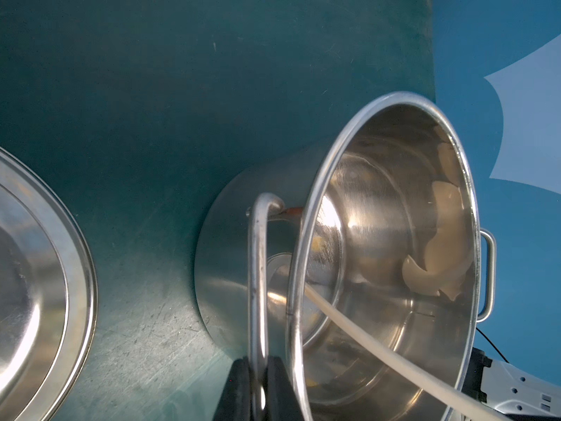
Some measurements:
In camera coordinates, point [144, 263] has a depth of 21.0cm.
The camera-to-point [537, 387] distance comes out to 33.4cm.
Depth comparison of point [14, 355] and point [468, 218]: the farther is point [468, 218].
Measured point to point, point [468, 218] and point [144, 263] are 31.8cm apart.
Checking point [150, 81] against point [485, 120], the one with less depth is point [150, 81].
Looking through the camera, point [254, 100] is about 28.3cm away.
